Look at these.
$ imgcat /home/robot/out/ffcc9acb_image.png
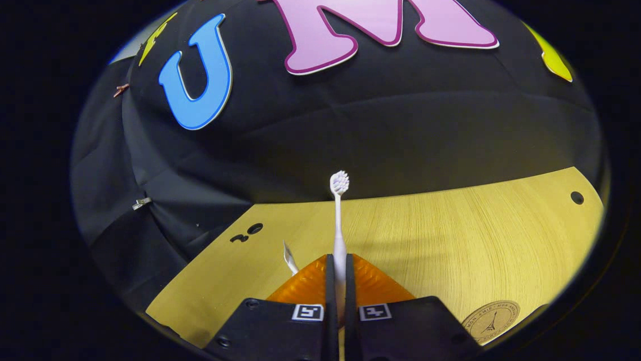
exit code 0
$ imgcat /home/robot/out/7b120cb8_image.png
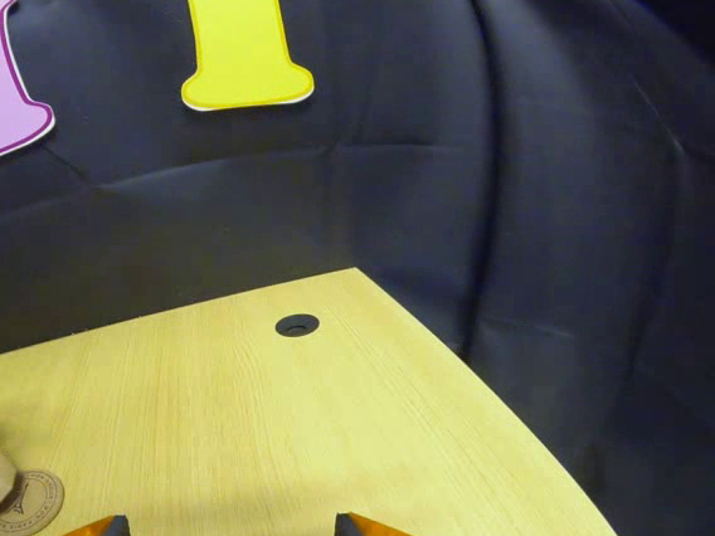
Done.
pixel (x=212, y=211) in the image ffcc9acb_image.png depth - 60.6 cm.
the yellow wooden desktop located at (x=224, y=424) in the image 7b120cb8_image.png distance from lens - 30.4 cm.
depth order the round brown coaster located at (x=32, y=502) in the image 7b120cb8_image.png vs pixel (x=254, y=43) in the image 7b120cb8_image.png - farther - Pixel (x=254, y=43) in the image 7b120cb8_image.png.
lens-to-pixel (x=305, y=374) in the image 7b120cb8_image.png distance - 37.5 cm.
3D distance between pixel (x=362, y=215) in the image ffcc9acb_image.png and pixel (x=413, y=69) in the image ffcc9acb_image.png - 33.5 cm.
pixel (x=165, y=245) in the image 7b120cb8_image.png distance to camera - 49.5 cm.
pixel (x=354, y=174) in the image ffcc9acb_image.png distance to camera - 38.5 cm.
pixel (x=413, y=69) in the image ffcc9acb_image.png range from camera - 19.3 cm.
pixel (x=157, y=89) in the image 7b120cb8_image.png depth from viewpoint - 39.9 cm.
